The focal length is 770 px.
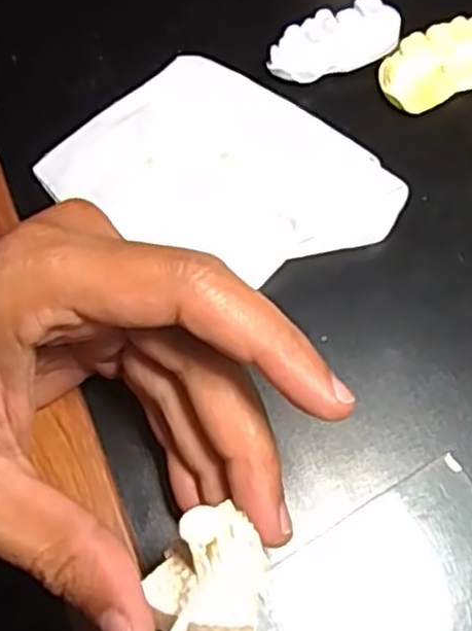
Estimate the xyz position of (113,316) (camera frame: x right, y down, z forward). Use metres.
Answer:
(-0.029, 0.000, 0.184)

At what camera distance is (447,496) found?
0.807ft

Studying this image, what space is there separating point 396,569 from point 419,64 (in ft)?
0.592

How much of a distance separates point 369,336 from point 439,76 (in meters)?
0.108

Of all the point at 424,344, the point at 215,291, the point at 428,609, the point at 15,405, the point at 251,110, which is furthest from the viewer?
the point at 251,110

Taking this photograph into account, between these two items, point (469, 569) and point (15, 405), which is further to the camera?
point (469, 569)

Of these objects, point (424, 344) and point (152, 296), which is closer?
point (152, 296)

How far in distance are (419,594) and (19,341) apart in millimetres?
137

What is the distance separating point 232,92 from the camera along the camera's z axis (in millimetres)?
297

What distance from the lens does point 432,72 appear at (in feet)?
0.954

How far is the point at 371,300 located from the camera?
0.272 meters

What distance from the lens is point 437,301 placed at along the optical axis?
0.273 metres

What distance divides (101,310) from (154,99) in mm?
139

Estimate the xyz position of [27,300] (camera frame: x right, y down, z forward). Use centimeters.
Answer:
(-5.0, -0.4, 18.4)

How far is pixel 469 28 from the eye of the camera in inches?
11.59

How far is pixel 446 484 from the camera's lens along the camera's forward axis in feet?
0.813

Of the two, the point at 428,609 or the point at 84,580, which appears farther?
the point at 428,609

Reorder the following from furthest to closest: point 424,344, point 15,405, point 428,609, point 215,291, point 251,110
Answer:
point 251,110 → point 424,344 → point 428,609 → point 15,405 → point 215,291

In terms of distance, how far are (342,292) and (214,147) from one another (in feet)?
0.238

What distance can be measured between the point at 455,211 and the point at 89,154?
13.9 cm

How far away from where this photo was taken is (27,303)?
18.4 centimetres

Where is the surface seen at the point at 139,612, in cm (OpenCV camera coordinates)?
(-2.2, 6.7, 18.8)

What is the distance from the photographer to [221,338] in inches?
7.03
